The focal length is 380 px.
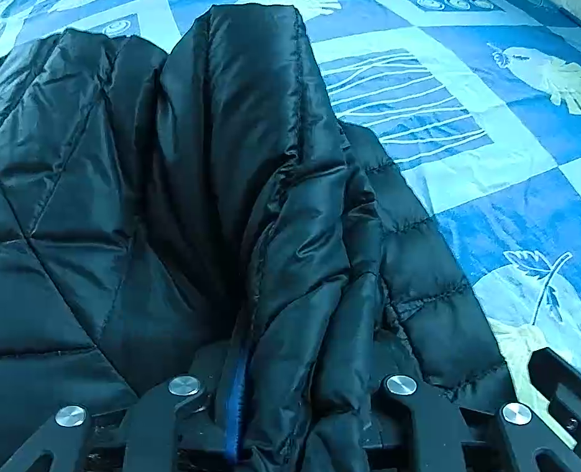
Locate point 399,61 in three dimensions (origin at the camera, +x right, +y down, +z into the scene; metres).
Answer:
(0.106, -0.169, 0.332)

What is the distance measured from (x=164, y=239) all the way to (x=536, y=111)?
1.120 ft

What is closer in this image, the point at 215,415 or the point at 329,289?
the point at 215,415

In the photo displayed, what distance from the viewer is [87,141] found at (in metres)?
0.149

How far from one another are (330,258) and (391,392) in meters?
0.050

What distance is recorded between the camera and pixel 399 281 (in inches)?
6.23

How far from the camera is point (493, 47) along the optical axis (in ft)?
1.166

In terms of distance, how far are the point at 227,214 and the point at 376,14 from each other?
1.244 ft

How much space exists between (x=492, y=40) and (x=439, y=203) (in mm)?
280

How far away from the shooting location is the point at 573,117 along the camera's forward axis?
0.963 ft

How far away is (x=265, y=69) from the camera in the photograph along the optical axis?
0.133 metres

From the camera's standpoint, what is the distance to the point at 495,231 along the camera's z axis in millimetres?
232

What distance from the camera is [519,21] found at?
1.340ft

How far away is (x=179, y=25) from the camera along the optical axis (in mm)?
387

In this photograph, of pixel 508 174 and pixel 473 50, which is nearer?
pixel 508 174

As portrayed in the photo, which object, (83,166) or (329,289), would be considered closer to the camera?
(329,289)

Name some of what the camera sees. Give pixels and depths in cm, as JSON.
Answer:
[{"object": "black jacket", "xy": [143, 200], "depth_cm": 15.9}]

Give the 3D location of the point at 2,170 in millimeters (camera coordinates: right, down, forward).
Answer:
(-134, -28, 137)
